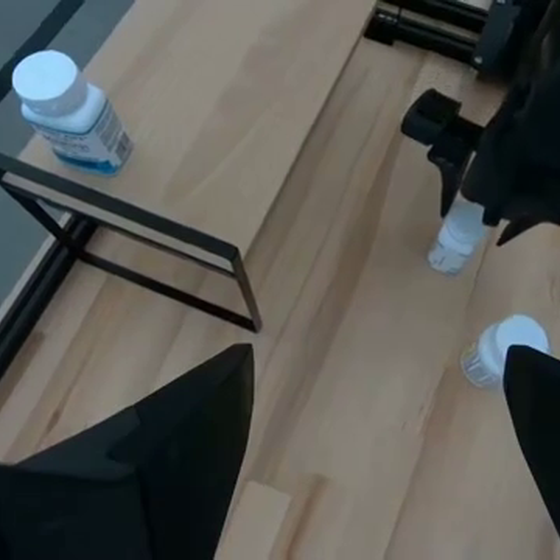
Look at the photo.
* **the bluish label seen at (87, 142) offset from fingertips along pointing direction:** 257 millimeters.
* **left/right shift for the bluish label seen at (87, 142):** Left 185 millimeters.
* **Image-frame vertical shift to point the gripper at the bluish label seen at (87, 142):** Up.
